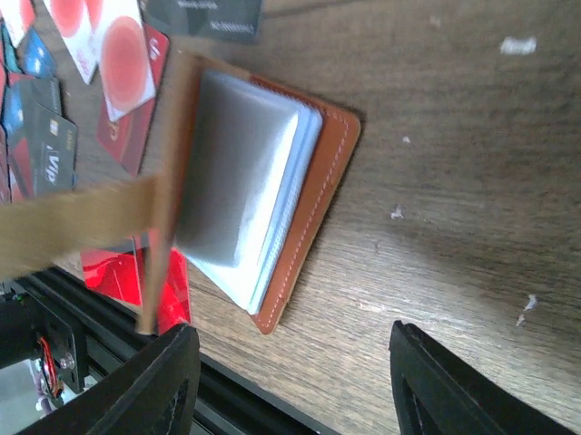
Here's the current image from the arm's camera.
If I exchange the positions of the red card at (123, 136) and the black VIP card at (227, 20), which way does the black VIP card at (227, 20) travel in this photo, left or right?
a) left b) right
a
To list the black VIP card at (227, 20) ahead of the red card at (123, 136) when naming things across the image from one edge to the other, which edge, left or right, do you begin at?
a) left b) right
b
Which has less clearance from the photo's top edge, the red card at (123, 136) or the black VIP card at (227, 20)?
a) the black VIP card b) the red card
a
